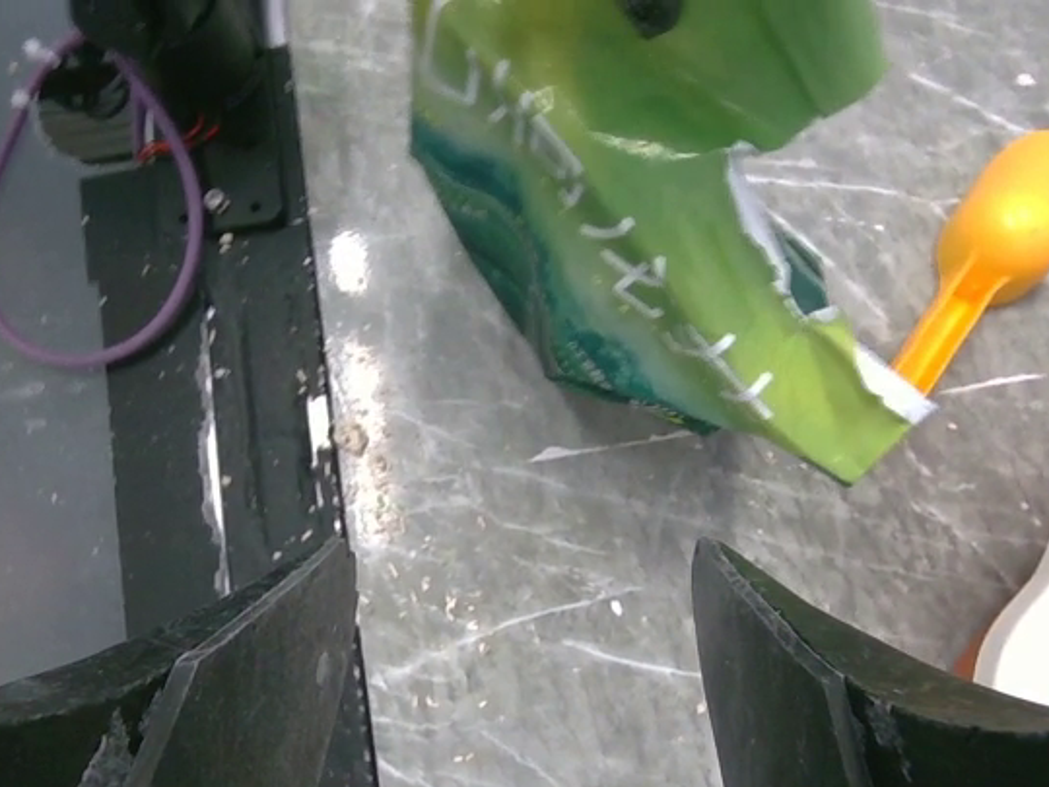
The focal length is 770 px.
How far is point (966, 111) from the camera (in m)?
0.449
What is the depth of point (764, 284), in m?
0.249
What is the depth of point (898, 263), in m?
0.432
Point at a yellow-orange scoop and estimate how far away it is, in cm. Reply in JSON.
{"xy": [1007, 234], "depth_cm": 39.5}
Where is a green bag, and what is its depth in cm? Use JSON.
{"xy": [583, 144], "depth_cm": 23.8}
